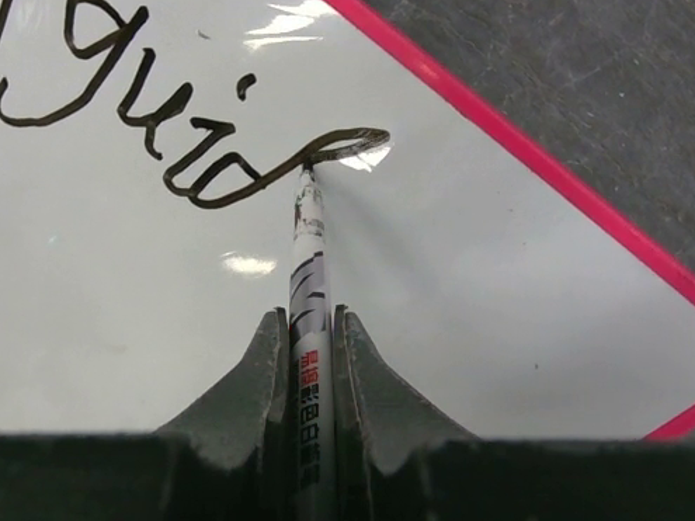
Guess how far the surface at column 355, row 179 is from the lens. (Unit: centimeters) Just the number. 17.5
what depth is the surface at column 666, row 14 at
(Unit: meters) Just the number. 0.415
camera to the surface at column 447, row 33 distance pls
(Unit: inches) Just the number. 15.2
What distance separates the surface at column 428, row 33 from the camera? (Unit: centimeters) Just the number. 38.4
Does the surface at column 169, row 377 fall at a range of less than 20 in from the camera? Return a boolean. True
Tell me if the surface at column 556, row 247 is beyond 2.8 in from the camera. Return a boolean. True
